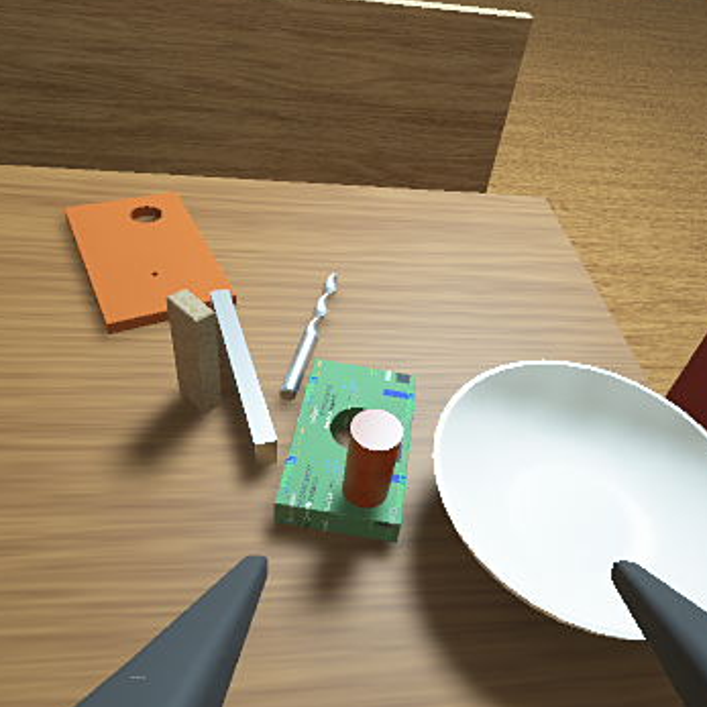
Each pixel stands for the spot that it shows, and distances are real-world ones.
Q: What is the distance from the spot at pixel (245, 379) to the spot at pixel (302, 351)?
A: Roughly 2.0 inches
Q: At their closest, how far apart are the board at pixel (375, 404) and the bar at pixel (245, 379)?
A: Roughly 0.3 inches
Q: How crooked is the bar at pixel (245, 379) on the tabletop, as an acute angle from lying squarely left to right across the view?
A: Roughly 71°
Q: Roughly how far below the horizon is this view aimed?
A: Roughly 44°
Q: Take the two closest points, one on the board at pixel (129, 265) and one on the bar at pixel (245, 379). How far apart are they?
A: Roughly 0.2 inches
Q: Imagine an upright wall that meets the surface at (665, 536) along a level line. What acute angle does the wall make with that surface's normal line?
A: Roughly 31°
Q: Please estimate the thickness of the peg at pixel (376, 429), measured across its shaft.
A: Roughly 1.0 inches
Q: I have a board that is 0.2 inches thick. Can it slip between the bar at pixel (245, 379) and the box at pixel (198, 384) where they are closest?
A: Yes
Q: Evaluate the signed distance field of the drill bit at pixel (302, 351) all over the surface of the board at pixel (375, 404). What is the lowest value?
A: Roughly 0.2 inches
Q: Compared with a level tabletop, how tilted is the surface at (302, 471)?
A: Roughly 0°
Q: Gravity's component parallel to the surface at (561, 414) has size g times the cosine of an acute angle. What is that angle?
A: Roughly 47°
